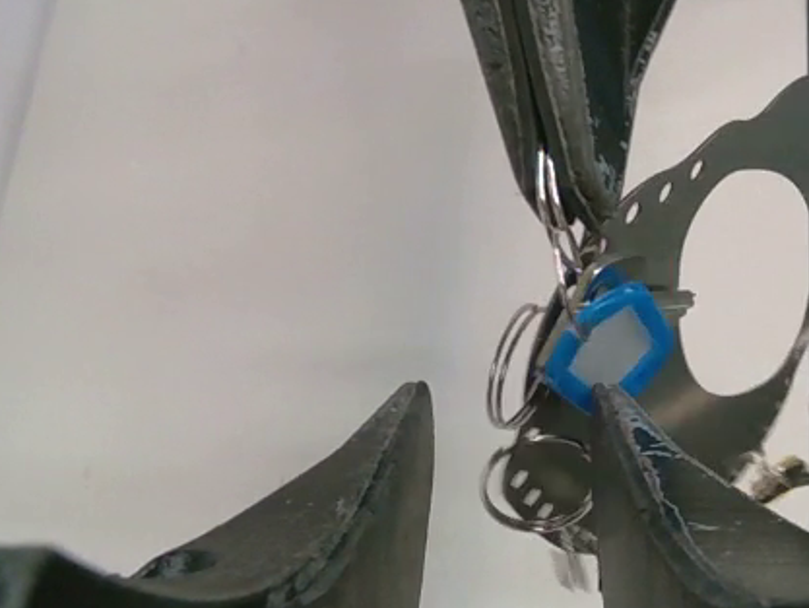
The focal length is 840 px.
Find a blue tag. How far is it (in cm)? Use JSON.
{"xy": [614, 348], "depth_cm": 15.4}
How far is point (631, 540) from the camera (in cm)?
9.5
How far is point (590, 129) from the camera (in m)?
0.123
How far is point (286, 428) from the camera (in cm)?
57.9
